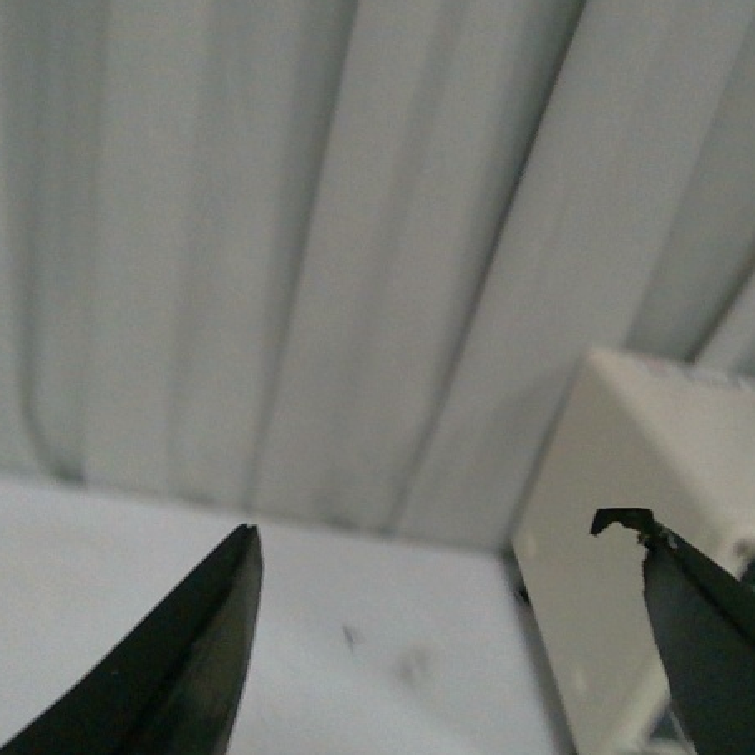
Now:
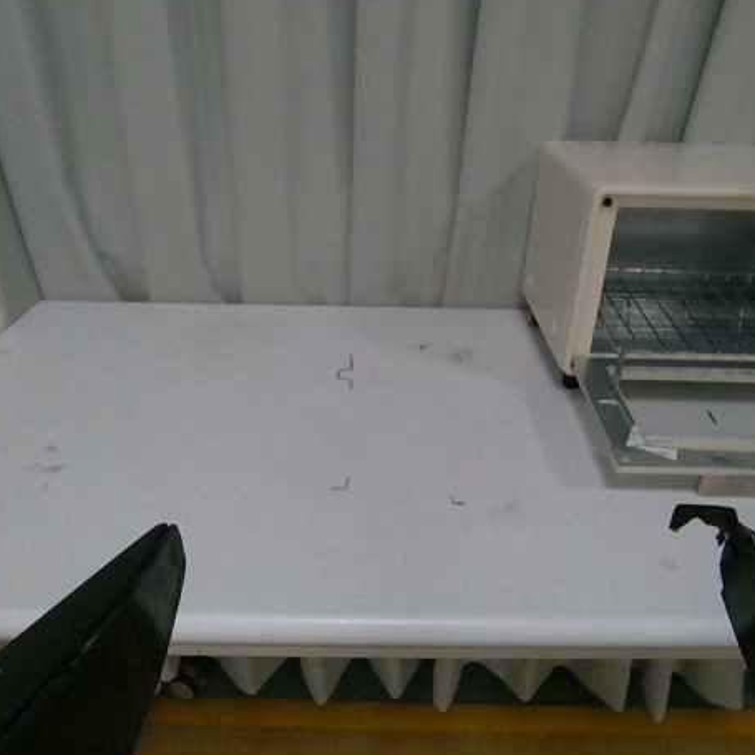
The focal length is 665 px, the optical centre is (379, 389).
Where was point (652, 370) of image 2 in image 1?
hidden
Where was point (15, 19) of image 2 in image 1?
out of view
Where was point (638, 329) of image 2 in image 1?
hidden
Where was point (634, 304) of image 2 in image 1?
hidden
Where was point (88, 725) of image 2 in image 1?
on the gripper
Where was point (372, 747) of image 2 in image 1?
out of view
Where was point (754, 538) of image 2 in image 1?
on the gripper
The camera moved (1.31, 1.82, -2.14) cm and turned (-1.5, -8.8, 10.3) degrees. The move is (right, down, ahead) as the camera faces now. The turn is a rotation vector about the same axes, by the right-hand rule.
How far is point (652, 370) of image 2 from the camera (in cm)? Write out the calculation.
In image 1: hidden, so can't triangulate
Depth ~ 57.8 cm
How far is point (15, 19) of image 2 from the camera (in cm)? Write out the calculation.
In image 1: out of view, so can't triangulate
Depth ~ 63.1 cm
